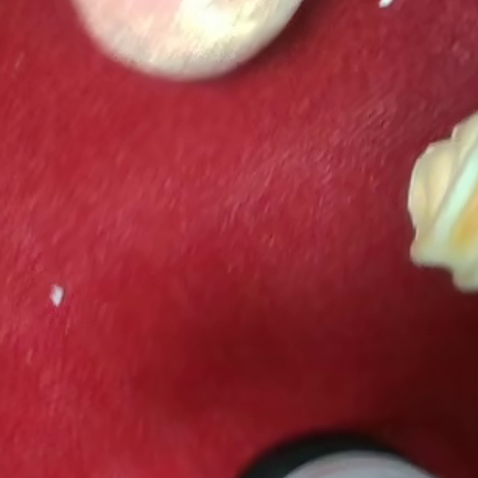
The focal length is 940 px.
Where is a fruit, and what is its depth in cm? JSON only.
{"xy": [192, 10], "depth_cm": 24.7}
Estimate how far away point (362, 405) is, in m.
0.33
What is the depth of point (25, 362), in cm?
30.8
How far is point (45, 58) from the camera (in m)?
0.30
